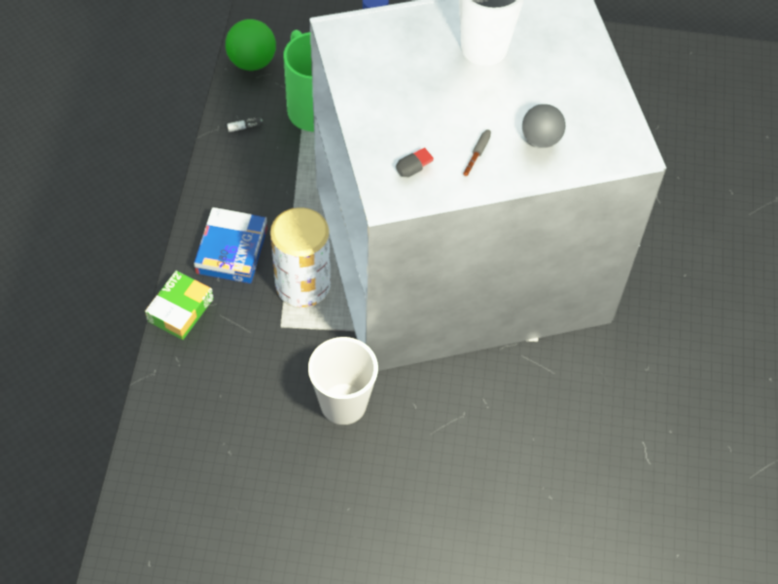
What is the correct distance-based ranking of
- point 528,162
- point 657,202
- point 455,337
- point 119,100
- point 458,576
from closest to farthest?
point 528,162
point 458,576
point 455,337
point 657,202
point 119,100

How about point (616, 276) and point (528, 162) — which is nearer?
point (528, 162)

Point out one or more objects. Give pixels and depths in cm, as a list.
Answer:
- plug (413, 163): 129.3 cm
- can (301, 257): 147.8 cm

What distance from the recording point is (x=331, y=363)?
148.4cm

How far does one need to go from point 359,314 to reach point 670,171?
1.503ft

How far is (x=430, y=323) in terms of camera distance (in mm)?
1469

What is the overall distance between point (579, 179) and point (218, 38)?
1542 millimetres

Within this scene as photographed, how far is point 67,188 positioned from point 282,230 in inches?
44.17

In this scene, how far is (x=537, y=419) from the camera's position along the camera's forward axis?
1511 millimetres

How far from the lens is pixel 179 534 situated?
1.429m

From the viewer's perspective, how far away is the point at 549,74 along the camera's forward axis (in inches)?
54.13

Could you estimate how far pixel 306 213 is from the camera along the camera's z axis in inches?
59.08

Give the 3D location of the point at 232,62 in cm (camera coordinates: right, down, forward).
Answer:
(-21.1, -30.9, 177.3)

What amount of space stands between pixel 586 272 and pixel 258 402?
1.323 ft

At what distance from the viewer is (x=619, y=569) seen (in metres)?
1.421

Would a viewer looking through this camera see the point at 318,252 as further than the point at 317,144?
No

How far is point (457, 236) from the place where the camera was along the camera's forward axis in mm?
1325

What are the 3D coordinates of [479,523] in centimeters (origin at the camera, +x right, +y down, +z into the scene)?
(10.0, 25.4, 144.4)
